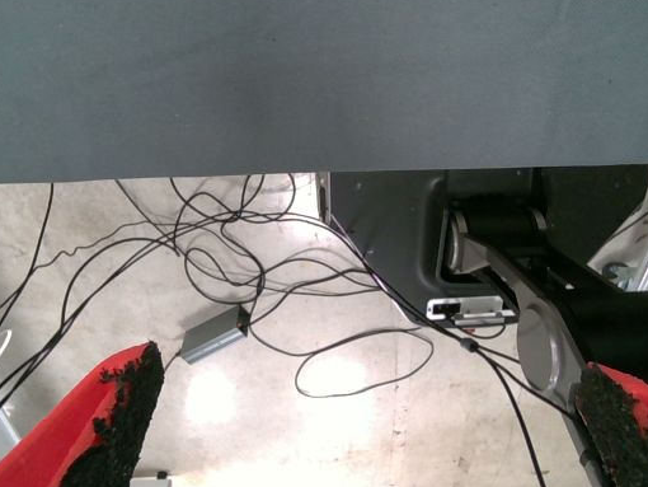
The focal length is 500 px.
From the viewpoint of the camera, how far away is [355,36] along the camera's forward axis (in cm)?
21.7

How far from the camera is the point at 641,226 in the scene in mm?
1288

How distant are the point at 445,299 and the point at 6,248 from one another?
43.63 inches

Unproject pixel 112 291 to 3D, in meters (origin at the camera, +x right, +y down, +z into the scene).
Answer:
(-0.581, 0.133, 1.352)

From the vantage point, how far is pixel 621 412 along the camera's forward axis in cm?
8.4

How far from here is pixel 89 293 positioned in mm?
1355

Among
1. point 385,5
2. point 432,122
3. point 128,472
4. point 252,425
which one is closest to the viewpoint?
point 128,472

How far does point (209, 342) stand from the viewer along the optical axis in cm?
136.9

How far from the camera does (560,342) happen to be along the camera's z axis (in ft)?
1.721

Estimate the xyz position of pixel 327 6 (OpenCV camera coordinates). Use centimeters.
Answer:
(0.1, -10.0, 21.0)

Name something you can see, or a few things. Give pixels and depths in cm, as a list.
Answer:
- small grey box [214,336]: 137.2 cm

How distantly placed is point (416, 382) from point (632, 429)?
5.266ft

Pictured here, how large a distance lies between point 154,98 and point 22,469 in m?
0.193

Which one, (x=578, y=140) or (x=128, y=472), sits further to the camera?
(x=578, y=140)

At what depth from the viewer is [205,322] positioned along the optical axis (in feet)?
4.678

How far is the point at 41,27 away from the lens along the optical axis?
0.209 metres

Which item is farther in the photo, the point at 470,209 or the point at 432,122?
the point at 470,209

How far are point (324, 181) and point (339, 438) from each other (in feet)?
3.783
